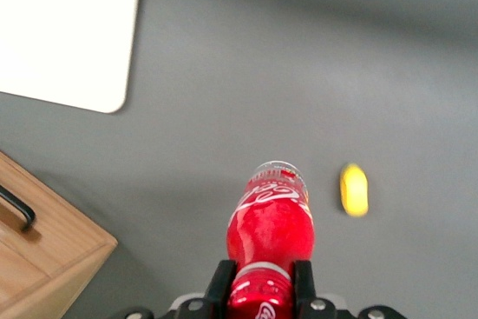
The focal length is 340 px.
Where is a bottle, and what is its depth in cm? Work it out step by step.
Location: (271, 229)
Edge pixels: (229, 257), (308, 259)
Apparent span = sqrt((308 - 229)^2 + (259 - 257)^2) = 79 px
True span: about 3.8 cm
Depth = focal length * true span / apparent span = 340 * 3.8 / 79 = 16.4 cm
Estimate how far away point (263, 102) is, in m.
0.597
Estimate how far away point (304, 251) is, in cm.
16.4
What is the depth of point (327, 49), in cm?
58.2
